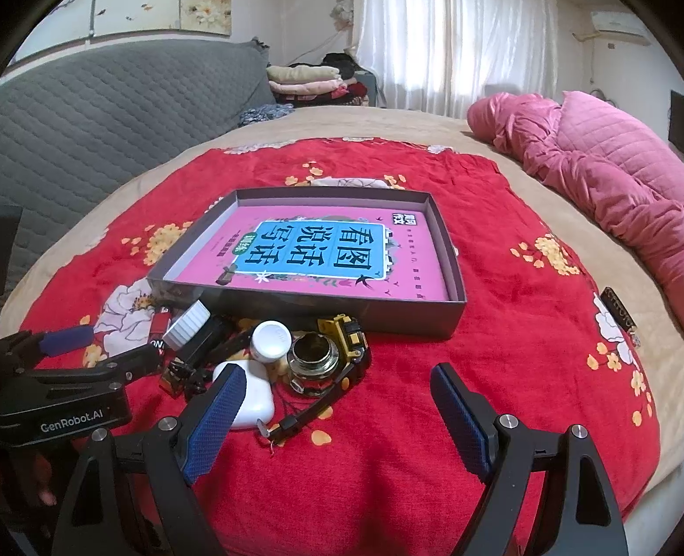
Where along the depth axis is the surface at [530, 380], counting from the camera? 17.2 centimeters
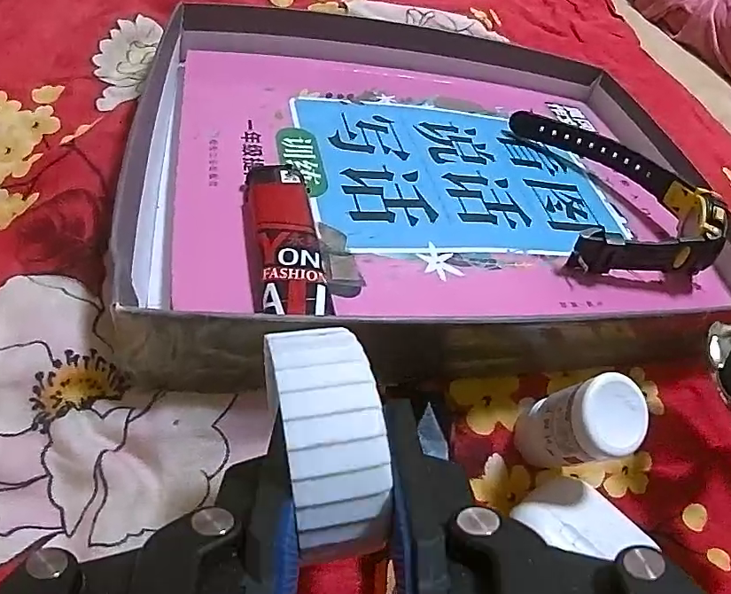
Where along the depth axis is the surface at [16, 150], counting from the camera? 20.8 centimeters
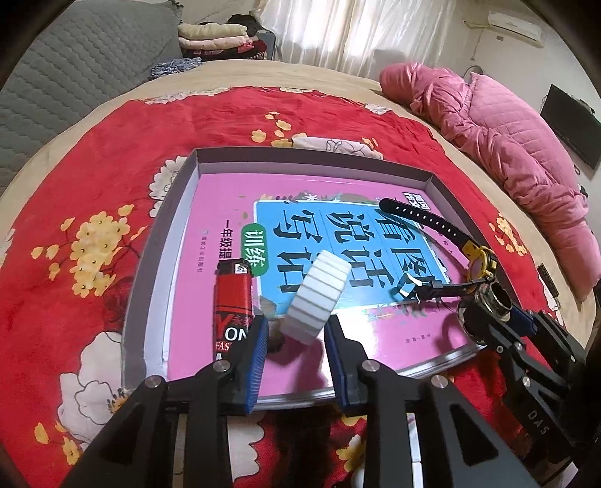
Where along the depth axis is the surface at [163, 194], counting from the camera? 19.4 centimeters
